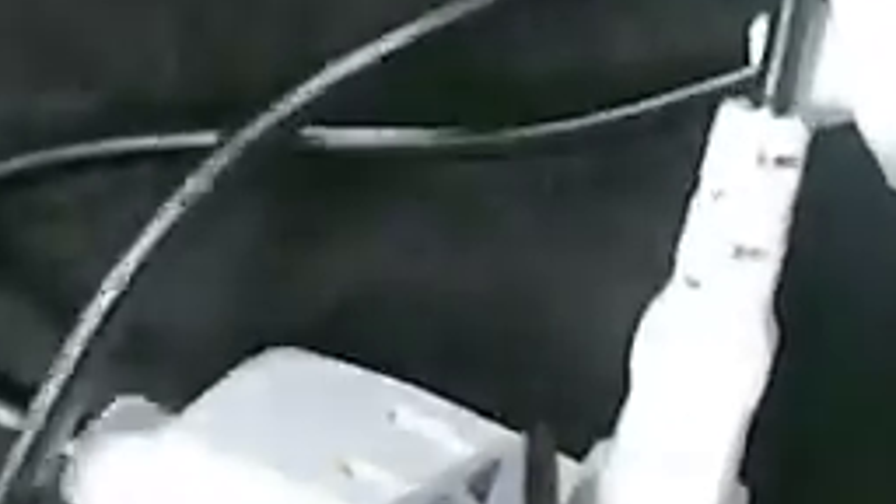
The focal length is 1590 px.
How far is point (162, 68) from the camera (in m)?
0.142
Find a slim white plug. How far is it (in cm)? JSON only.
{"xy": [698, 372], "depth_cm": 11.6}
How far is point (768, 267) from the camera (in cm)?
11.8
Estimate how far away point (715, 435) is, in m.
0.117
